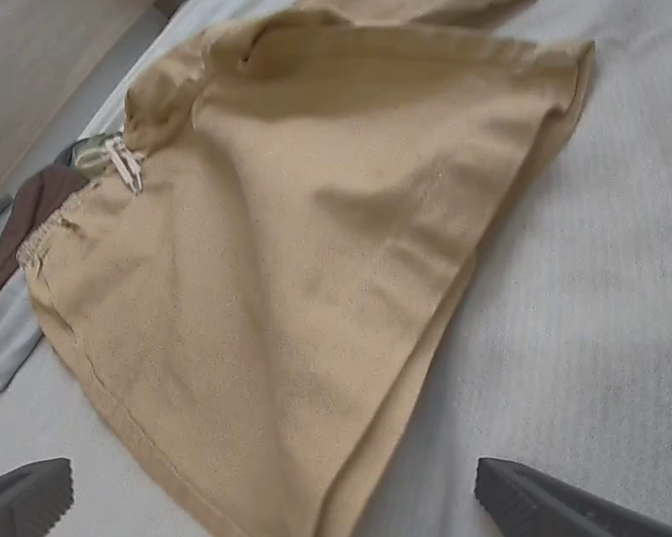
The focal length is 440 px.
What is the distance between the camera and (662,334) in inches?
3.67

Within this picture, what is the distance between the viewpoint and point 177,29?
87.8 centimetres

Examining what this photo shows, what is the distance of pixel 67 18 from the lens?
915mm

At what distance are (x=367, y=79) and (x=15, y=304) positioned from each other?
1.381ft

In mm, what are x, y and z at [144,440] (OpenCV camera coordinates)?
(-90, 84, 191)

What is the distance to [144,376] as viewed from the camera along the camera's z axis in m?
0.22

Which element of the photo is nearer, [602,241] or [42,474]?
[42,474]

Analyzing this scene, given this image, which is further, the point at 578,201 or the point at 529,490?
the point at 578,201

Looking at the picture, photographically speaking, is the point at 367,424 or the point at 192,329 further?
the point at 192,329

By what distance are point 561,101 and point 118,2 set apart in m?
1.32

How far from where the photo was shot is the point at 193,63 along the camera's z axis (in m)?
0.33

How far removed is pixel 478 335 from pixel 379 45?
0.471ft

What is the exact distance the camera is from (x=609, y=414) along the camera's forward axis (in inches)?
3.65

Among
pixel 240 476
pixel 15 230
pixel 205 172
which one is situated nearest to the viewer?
pixel 240 476

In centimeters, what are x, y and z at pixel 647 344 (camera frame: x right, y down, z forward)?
(7.5, 1.9, 9.5)

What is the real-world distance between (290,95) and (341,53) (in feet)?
0.12

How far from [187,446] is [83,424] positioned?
0.368 feet

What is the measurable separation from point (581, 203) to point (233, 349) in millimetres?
145

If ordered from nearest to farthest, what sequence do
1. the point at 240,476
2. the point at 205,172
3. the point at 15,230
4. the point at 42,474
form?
the point at 42,474 → the point at 240,476 → the point at 205,172 → the point at 15,230

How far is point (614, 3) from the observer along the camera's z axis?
5.78 inches

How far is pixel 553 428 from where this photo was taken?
9.9 cm

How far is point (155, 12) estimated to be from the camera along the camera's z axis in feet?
3.70

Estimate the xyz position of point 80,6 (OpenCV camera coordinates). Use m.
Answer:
(-0.677, -0.717, 0.942)
